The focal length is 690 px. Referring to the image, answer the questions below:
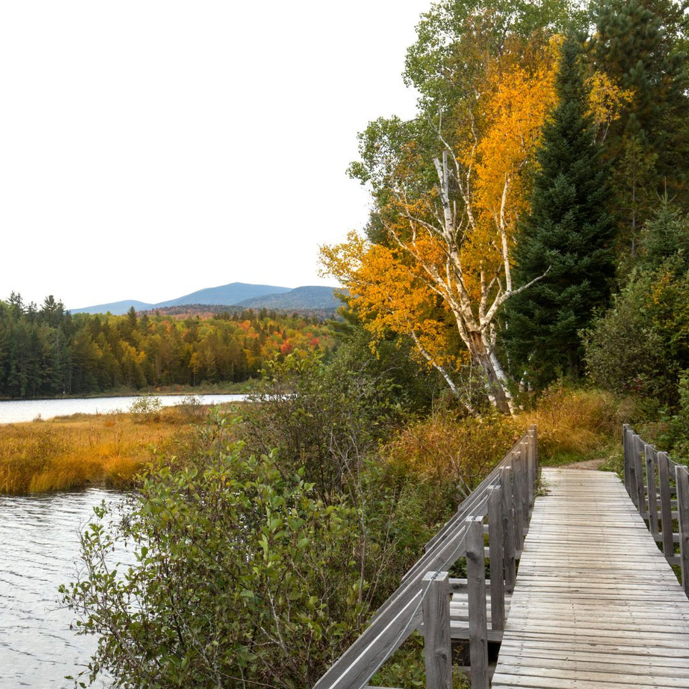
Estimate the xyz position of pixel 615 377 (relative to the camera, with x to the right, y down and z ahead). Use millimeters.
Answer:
(6807, 837, 17234)

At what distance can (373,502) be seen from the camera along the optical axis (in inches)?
353

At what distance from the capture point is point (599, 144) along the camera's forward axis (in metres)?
22.3

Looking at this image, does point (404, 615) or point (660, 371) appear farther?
point (660, 371)

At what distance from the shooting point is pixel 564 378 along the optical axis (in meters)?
20.8

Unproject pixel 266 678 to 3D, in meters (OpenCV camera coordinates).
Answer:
(-0.58, 2.48, 5.10)

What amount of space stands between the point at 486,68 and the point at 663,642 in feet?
77.9

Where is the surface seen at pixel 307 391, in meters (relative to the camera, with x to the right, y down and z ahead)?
(-0.54, 0.69, 10.05)

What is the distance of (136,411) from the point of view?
40750mm

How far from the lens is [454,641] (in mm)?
6355

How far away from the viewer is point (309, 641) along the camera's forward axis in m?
4.70

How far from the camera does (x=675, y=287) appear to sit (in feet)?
54.8

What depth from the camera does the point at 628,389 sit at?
1702 cm

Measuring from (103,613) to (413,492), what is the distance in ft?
19.8

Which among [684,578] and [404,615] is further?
[684,578]

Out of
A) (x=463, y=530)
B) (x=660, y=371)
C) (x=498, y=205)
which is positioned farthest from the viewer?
(x=498, y=205)

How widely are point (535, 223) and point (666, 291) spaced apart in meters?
5.97

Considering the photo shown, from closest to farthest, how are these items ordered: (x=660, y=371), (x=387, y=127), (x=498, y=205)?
(x=660, y=371), (x=498, y=205), (x=387, y=127)

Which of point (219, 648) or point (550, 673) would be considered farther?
point (219, 648)

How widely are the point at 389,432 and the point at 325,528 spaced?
29.6 ft

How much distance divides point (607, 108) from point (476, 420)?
16.1 metres

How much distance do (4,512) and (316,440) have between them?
13.6m

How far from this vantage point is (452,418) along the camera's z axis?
614 inches
